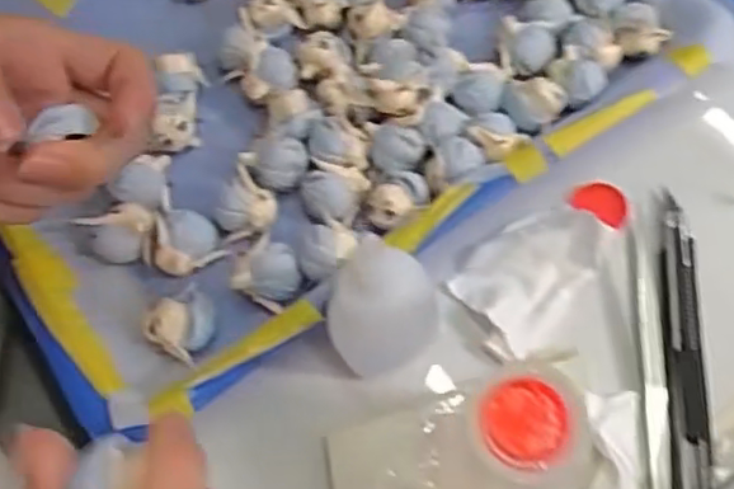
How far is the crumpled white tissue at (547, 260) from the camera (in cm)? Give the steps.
Endpoints: (464, 311), (628, 201)
Physical size ≈ 8.6 cm
Size in the image = √((628 − 464)² + (311 − 201)²) = 197 px
Focal length ≈ 790 px
Depth = focal length × physical size / size in the image = 790 × 8.6 / 197 = 34.5 cm
